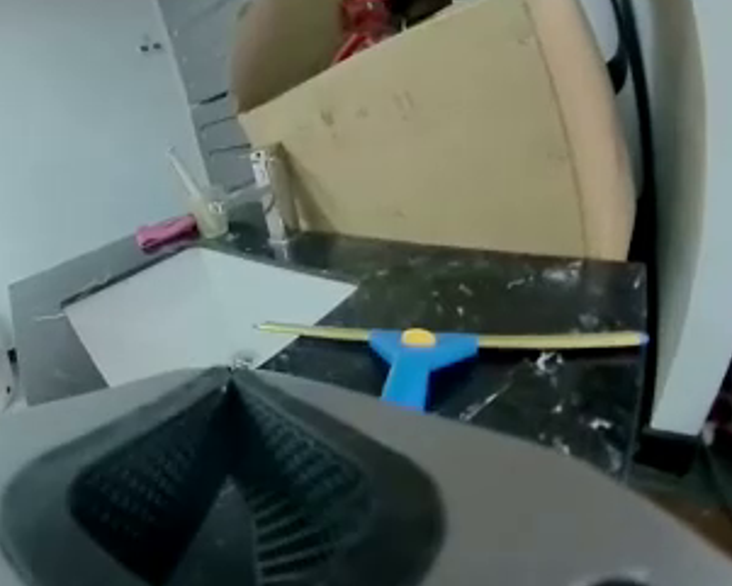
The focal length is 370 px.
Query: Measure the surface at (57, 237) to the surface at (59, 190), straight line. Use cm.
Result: Roughly 30.5 cm in a straight line.
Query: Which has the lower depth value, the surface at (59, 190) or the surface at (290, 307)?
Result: It's the surface at (290, 307).
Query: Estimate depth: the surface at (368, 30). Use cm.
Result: Roughly 73.9 cm.
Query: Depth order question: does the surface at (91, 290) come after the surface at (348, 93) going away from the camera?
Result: yes
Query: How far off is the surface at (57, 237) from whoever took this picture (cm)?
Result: Depth: 170.2 cm.
